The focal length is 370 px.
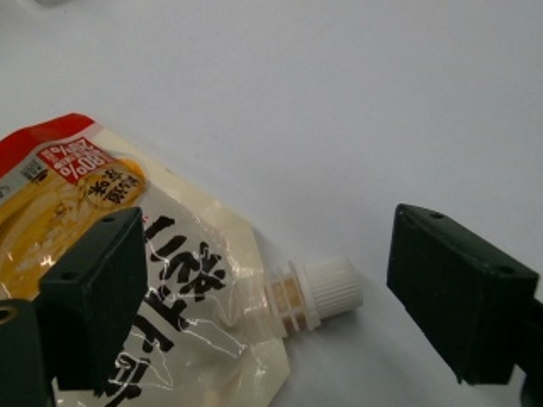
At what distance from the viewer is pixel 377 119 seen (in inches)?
6.73

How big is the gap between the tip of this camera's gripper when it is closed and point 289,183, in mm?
45

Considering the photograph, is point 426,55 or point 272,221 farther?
point 426,55

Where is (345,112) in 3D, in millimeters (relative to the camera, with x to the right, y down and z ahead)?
(34, -42, 175)

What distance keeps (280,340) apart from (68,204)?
0.306ft

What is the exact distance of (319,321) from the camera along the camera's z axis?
0.387ft

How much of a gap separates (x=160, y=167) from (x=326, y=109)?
81 mm

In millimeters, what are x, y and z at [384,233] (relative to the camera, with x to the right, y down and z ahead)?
(41, 11, 140)

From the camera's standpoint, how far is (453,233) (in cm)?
7.7

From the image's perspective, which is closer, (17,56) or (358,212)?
(358,212)

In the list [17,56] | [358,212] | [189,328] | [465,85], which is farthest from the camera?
[17,56]

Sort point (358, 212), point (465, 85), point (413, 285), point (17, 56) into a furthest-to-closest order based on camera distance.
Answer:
point (17, 56) → point (465, 85) → point (358, 212) → point (413, 285)

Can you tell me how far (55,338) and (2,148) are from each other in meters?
0.14

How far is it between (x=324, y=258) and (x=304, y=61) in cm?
11.3

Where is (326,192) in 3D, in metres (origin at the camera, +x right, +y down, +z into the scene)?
(0.022, -0.004, 0.151)

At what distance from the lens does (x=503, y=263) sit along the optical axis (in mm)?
67

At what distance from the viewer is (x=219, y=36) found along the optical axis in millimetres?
215

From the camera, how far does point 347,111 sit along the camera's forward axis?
0.574 ft

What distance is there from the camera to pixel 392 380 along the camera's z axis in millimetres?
113

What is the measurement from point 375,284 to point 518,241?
52 mm

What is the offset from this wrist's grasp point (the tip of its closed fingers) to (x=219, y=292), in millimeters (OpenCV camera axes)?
(-15, 22, 5)

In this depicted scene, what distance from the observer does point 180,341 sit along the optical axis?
0.355 ft

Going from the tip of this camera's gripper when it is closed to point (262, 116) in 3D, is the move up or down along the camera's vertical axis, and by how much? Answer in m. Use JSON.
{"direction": "up", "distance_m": 0.048}

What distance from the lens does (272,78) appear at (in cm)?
19.1

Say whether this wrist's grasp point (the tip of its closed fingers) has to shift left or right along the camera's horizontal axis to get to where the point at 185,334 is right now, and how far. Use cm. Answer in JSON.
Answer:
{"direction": "left", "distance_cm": 2.4}

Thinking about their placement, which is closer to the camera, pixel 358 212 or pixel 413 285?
pixel 413 285

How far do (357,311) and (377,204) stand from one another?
44mm
